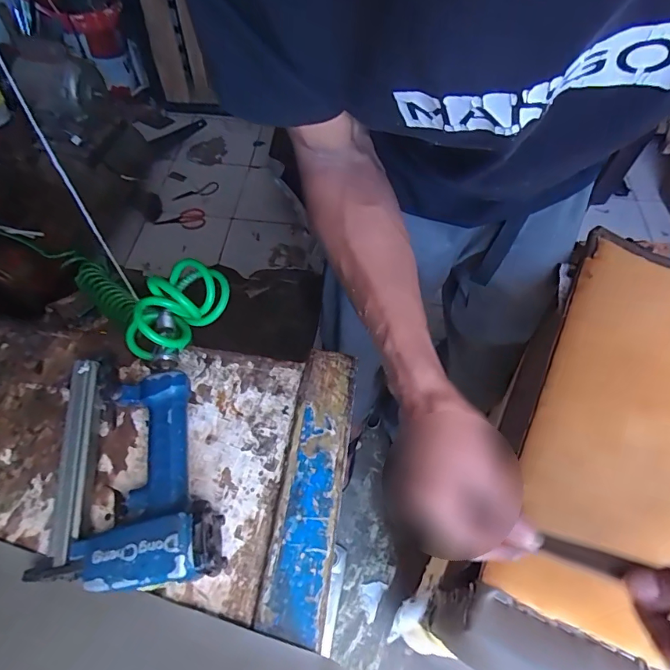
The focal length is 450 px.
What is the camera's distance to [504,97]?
24.0 cm

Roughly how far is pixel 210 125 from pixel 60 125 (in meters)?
0.726

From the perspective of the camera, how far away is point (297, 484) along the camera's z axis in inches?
15.24

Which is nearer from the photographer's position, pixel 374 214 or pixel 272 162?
pixel 374 214

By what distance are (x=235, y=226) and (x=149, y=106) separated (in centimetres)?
87.4

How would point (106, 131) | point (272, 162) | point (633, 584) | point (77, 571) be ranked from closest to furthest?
1. point (633, 584)
2. point (77, 571)
3. point (106, 131)
4. point (272, 162)

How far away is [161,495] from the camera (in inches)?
13.75

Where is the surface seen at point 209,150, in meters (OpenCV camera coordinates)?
(-0.499, -0.732, 1.775)

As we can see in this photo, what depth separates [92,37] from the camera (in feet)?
5.556

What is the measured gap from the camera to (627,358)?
18.80 inches

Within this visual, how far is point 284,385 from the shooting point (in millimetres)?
440

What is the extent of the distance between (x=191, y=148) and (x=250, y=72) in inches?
65.93

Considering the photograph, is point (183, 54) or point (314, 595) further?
point (183, 54)

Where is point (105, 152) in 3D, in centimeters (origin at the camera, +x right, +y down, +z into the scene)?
(-64.8, -51.5, 126.1)

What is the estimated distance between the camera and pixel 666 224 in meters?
1.540

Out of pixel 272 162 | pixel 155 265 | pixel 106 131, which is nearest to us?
pixel 106 131

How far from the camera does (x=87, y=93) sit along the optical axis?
1172 mm

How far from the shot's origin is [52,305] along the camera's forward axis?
1137mm

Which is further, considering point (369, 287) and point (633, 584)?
point (369, 287)

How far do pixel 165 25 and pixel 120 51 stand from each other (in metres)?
0.264

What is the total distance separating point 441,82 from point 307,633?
0.377 m

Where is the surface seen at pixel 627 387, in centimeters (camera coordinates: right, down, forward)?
(30.0, 5.4, 45.9)

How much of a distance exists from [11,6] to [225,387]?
6.569 ft
